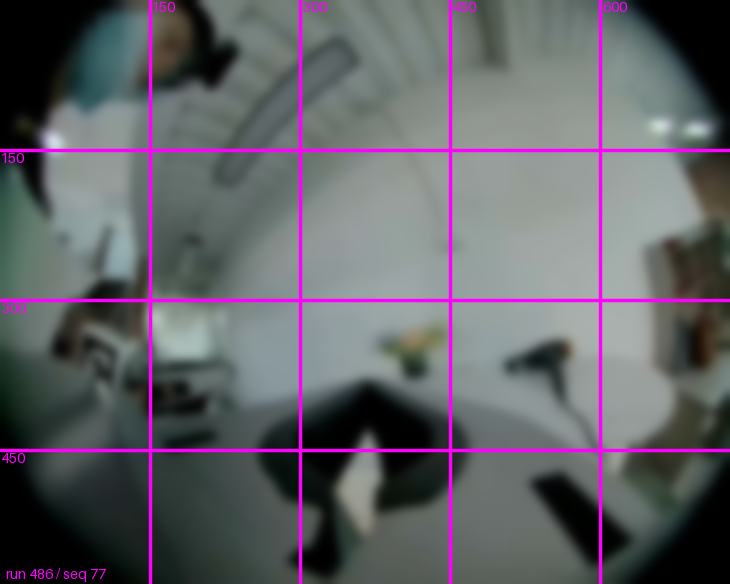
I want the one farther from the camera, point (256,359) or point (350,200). Point (256,359).
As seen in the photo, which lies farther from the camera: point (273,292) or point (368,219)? Point (273,292).
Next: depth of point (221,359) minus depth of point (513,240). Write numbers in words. One hundred eighty-seven centimetres.
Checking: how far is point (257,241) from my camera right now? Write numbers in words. One hundred seventy-two centimetres.
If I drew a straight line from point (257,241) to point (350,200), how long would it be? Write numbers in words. One hundred thirty-two centimetres.
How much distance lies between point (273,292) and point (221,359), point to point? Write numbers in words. Two hundred thirty-five centimetres.
